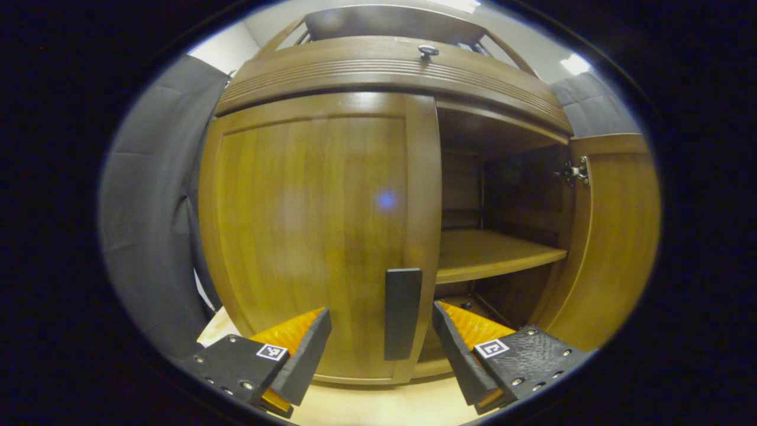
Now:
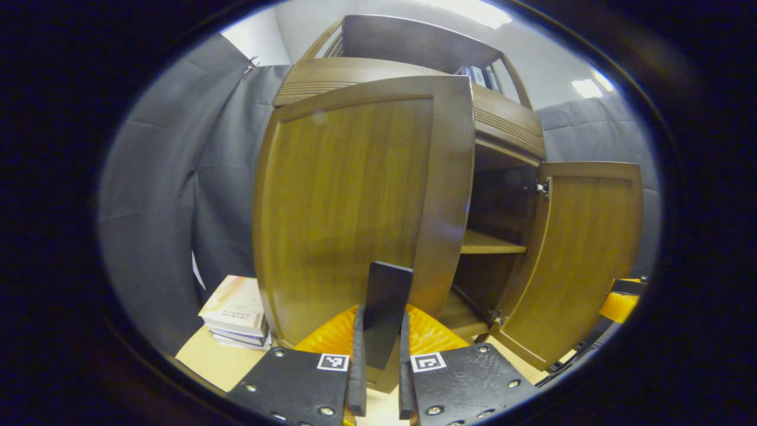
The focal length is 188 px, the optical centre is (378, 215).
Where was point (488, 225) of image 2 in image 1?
[515, 225]
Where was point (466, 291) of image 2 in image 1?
[494, 303]
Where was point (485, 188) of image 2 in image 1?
[506, 179]
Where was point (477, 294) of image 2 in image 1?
[507, 307]
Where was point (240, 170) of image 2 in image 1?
hidden
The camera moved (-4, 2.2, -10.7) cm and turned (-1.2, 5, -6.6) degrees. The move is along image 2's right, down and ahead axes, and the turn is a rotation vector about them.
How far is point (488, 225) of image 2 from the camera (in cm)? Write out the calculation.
In image 1: (515, 225)
Lens distortion: too large to triangulate
Estimated depth ≈ 52.5 cm
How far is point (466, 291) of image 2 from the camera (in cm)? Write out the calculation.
In image 1: (494, 303)
Lens distortion: too large to triangulate
Estimated depth ≈ 58.0 cm
